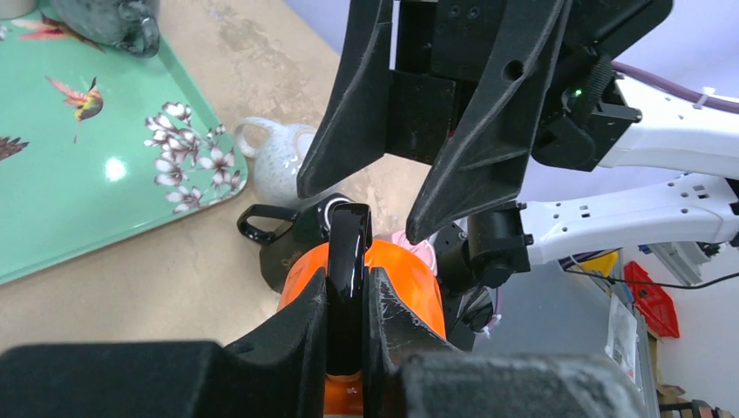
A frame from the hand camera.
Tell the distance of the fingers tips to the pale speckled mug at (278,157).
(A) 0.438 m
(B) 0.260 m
(B)
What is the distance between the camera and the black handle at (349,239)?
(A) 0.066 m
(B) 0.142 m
(B)
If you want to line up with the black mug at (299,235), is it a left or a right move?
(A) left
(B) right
(A)
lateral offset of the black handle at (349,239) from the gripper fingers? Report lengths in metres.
left by 0.002 m
